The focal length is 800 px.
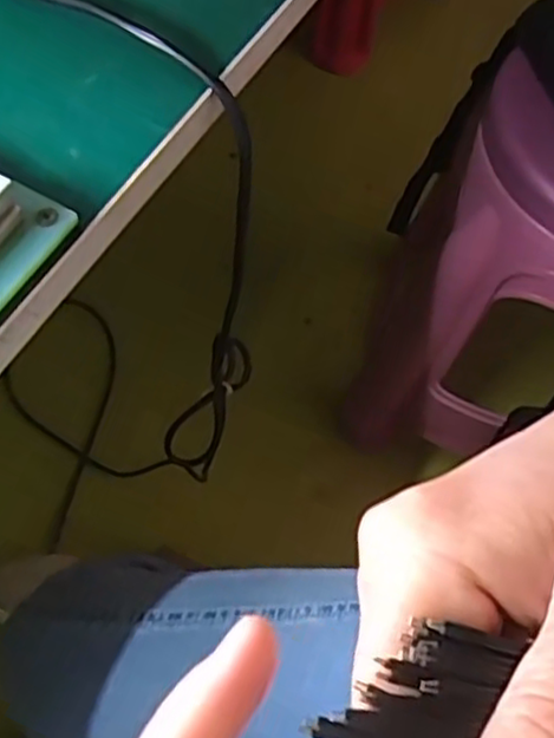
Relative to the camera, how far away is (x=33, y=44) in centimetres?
33.3

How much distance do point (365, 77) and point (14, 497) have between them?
91.1cm

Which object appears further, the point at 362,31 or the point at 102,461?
the point at 362,31

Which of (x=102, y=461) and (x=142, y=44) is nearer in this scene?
(x=142, y=44)

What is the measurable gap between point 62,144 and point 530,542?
0.800ft

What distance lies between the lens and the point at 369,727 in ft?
0.442

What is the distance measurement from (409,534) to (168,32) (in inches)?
10.41

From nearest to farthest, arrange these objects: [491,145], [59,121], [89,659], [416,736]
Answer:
[416,736]
[59,121]
[89,659]
[491,145]

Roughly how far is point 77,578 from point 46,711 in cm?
7.7

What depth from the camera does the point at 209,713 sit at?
0.125m

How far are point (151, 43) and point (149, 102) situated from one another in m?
0.026

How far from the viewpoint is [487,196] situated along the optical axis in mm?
703

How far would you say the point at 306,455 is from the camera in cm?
104.2

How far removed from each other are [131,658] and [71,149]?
28.5 cm

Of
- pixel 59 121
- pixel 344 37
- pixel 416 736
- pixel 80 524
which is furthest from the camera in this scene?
pixel 344 37

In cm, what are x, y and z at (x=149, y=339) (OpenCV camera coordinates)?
(-16.6, -3.9, 103.5)

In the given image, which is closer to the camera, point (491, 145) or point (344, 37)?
point (491, 145)

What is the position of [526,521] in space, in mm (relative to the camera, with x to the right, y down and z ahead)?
(46, 28, 150)

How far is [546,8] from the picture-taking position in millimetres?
655

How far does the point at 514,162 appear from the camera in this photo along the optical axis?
67.1cm

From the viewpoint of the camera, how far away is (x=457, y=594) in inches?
5.78

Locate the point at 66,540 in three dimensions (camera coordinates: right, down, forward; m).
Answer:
(-0.259, 0.209, 0.992)

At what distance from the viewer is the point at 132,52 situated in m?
0.328
